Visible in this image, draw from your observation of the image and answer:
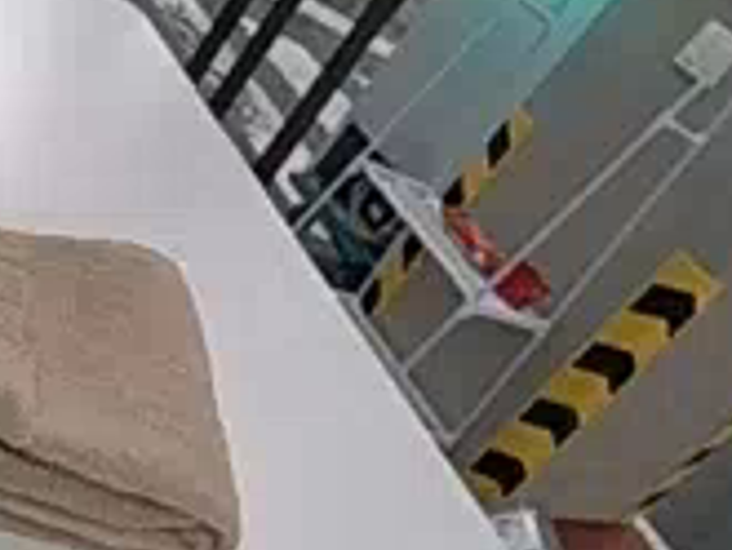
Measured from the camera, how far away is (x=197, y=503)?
1.327ft

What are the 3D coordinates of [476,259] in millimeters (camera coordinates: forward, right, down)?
(2313, 247, -38)

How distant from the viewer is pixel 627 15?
8.078 feet

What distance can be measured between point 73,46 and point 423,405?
6.134 ft

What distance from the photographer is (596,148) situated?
244.6 centimetres

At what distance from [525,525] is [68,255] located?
1.94 metres

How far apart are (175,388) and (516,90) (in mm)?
2309

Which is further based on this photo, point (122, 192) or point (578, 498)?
point (578, 498)

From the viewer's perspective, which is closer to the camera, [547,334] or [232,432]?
[232,432]

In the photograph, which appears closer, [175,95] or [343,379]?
[343,379]

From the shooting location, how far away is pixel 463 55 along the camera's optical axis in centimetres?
276.7

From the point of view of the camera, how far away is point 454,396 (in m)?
2.54

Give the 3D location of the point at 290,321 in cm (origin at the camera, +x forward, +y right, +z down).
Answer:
(68.5, -5.6, 3.3)

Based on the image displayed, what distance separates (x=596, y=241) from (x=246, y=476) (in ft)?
6.51

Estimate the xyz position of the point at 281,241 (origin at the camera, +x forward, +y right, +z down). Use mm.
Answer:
(779, -71, -27)

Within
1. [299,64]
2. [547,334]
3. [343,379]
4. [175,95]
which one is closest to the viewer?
[343,379]

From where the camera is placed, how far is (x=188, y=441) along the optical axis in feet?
1.41

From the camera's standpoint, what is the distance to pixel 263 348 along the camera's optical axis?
2.074 ft

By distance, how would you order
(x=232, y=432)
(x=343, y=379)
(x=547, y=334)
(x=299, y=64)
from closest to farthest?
(x=232, y=432), (x=343, y=379), (x=547, y=334), (x=299, y=64)

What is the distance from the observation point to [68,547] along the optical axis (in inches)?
15.59

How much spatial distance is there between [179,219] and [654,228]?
5.863ft

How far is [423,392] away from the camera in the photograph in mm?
2609

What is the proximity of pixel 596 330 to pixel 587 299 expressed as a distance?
78 mm
